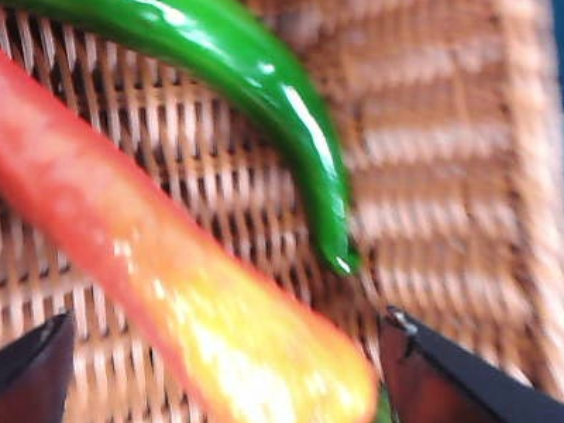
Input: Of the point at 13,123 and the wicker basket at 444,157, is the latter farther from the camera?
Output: yes
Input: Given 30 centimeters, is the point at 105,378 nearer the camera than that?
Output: yes
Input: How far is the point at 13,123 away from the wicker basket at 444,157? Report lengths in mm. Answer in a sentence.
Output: The straight-line distance between the point at 13,123 and the wicker basket at 444,157 is 111 millimeters.
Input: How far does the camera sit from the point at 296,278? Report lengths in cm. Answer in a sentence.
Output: From where the picture was taken, the point at 296,278 is about 19.7 centimeters away.
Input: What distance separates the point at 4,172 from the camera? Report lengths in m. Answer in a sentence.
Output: The distance between the lens and the point at 4,172 is 0.140 meters.
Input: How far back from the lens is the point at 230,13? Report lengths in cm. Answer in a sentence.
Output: Measured from the camera, the point at 230,13 is 15.5 centimeters away.
